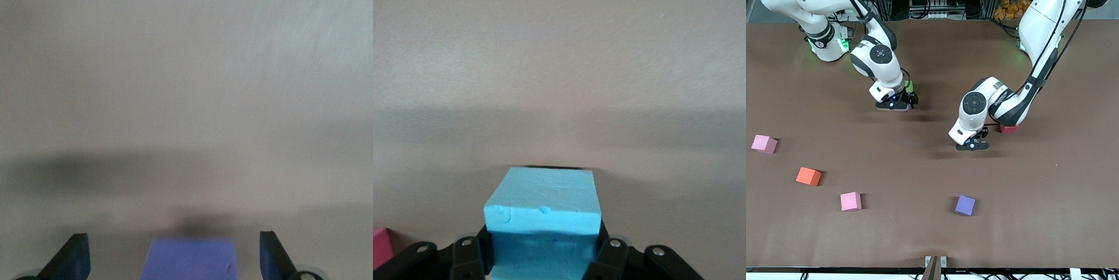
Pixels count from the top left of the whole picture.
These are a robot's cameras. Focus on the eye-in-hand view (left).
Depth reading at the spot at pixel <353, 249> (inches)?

8.1 in

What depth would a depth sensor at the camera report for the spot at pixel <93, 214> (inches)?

8.7 in

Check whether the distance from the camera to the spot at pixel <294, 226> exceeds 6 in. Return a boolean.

true

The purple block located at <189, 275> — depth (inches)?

6.1 in

